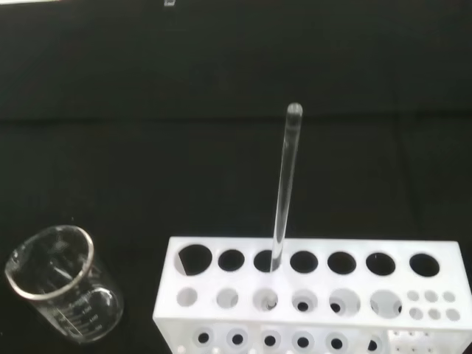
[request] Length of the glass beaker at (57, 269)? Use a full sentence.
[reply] The overall length of the glass beaker at (57, 269) works out to 11.0 centimetres.
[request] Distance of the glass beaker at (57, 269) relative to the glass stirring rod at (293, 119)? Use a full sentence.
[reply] In the real scene, the glass stirring rod at (293, 119) and the glass beaker at (57, 269) are separated by 28.3 centimetres, point to point.
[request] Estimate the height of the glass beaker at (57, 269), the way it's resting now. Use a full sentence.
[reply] In this pose, the height of the glass beaker at (57, 269) is 9.7 centimetres.
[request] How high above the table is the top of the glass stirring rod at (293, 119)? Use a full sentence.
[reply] Measured up from the table, the highest point of the glass stirring rod at (293, 119) is at 24.8 centimetres.
